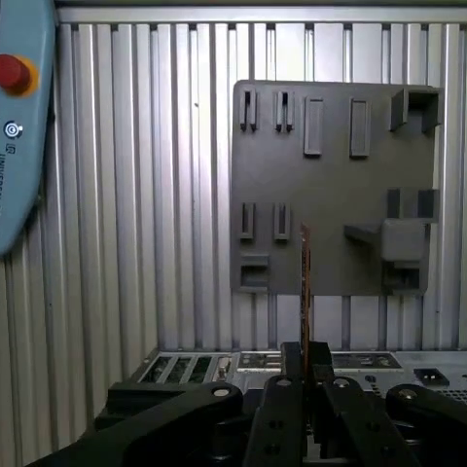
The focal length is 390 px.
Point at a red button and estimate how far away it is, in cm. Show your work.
Location: (9, 72)
Edge pixels: (0, 86), (19, 60)
Size in the image = sqrt((19 - 0)^2 + (86 - 60)^2) = 32 px
Real size ≈ 2.9 cm
Depth = focal length * real size / size in the image = 390 * 2.9 / 32 = 35.3 cm
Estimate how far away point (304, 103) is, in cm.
38.2
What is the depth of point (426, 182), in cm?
39.2
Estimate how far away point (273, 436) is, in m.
0.087
